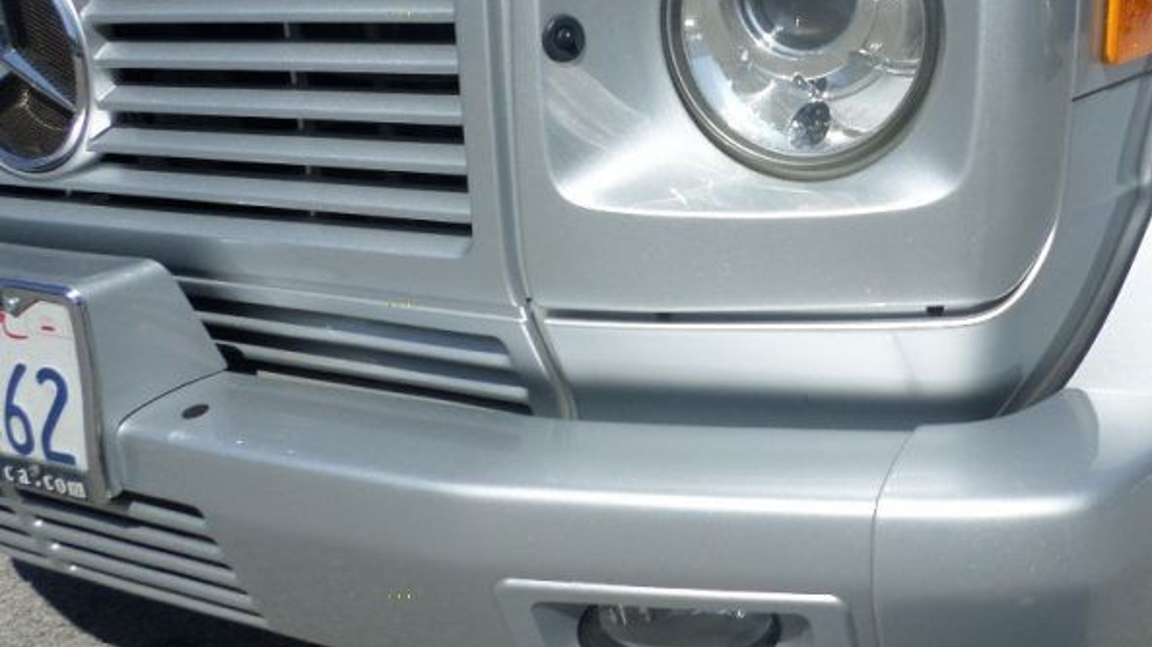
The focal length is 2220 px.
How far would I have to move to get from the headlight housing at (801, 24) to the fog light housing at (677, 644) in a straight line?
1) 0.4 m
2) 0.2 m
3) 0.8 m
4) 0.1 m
1

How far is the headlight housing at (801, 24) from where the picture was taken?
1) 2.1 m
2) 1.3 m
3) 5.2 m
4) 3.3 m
2

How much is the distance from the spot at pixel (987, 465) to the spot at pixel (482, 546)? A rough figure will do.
0.3 m

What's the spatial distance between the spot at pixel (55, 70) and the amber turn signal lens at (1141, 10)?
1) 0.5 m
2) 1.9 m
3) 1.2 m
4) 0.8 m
4

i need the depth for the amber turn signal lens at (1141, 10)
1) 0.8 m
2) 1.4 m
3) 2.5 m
2

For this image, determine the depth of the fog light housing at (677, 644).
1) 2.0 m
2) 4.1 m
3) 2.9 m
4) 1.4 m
4

